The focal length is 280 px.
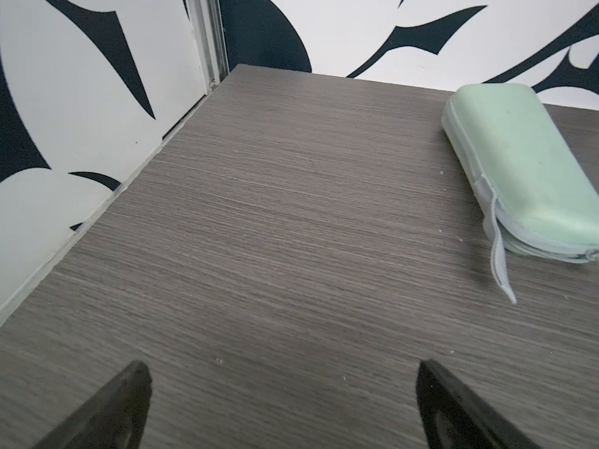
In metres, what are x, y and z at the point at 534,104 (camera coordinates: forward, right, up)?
(0.267, 0.209, 0.101)

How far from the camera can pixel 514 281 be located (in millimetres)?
203

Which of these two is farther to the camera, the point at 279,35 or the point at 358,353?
the point at 279,35

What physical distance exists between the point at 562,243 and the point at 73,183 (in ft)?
1.344

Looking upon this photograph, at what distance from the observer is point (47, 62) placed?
221mm

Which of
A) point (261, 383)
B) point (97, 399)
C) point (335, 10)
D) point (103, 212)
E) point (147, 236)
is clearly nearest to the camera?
point (97, 399)

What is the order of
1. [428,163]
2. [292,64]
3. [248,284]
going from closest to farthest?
[248,284] < [428,163] < [292,64]

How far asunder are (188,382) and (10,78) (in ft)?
0.839

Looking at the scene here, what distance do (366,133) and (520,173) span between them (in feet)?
0.491

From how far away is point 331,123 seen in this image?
0.333 m

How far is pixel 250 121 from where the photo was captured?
0.335 metres

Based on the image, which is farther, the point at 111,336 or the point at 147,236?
the point at 147,236

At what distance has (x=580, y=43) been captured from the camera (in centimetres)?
34.5

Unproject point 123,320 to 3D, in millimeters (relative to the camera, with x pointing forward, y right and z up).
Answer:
(174, -116, -59)

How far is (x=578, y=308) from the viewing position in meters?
0.194

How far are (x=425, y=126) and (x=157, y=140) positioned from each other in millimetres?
338

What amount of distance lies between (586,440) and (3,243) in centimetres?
40.3

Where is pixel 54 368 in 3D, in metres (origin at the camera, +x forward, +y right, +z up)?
(0.154, -0.146, -0.080)

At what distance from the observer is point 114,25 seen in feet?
0.888

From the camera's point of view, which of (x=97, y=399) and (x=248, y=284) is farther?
(x=248, y=284)

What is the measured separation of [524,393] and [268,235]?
0.175 metres

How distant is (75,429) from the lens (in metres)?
0.061

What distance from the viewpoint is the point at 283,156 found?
291 millimetres
